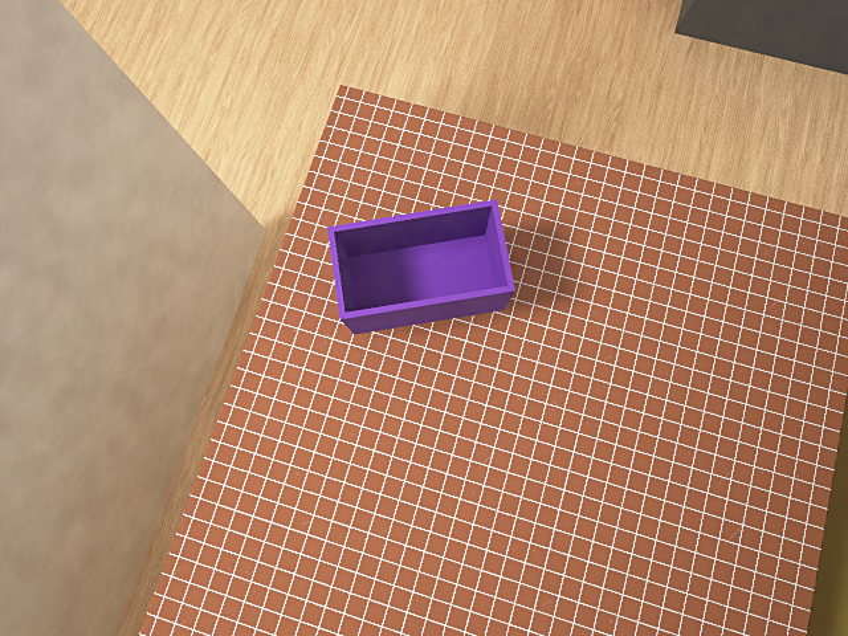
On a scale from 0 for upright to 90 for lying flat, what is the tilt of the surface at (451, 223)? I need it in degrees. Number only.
0

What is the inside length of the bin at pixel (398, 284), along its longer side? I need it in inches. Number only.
5.7

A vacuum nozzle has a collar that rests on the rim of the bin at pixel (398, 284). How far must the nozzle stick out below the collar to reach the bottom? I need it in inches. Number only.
3.1

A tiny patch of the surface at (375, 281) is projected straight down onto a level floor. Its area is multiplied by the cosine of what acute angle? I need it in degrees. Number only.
0

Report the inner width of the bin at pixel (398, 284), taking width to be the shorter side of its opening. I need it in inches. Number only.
3.0

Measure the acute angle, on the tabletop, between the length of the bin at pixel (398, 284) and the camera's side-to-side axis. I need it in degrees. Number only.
9

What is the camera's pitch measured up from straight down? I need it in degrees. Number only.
11

